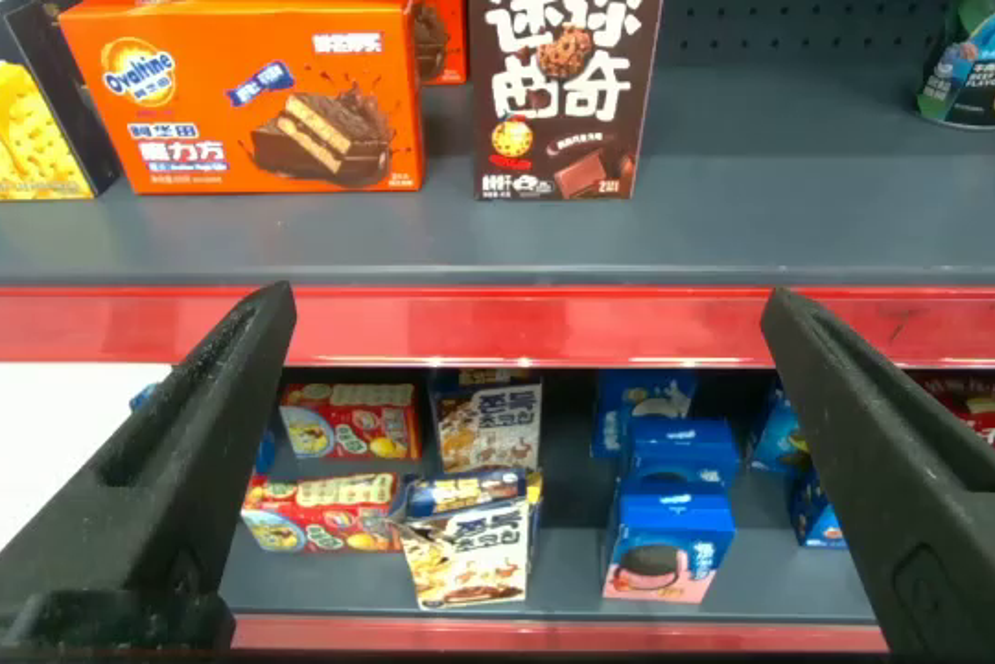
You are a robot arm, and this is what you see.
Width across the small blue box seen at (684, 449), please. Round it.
6 cm
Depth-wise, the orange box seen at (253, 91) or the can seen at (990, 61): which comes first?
The orange box
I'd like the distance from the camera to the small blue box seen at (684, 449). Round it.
55 cm
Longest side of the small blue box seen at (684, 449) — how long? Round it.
10 cm
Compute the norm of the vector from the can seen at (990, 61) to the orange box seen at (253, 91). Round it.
45 cm
